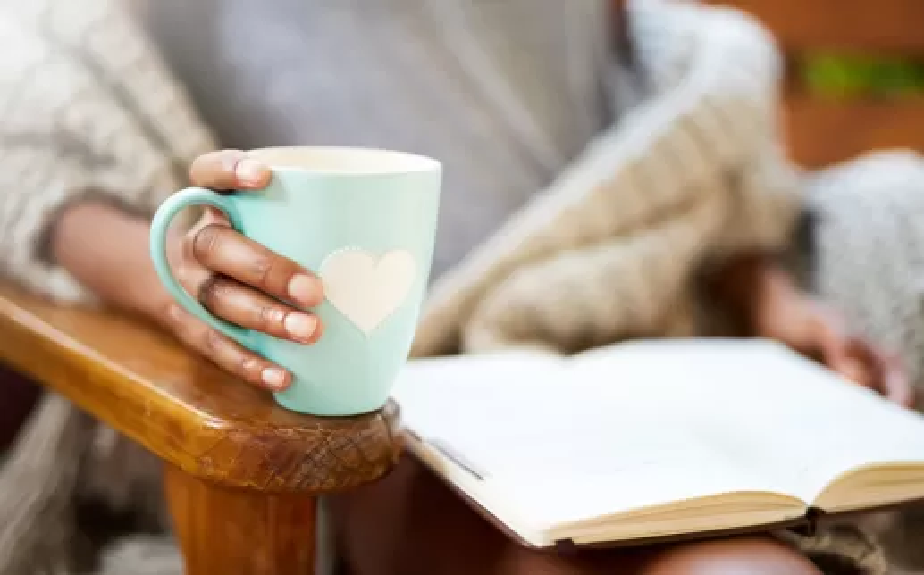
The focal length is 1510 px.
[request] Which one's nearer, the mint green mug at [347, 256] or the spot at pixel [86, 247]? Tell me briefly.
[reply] Looks like the mint green mug at [347, 256].
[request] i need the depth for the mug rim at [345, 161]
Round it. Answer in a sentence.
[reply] The depth is 67cm.
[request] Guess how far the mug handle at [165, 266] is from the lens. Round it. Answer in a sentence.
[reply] It's roughly 63cm from the lens.
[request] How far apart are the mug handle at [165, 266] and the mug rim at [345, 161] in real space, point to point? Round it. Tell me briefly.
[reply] 10cm or so.
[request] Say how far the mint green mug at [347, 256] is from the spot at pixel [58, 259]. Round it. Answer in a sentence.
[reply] They're about 24cm apart.
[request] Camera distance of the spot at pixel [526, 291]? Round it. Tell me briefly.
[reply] 86cm or so.
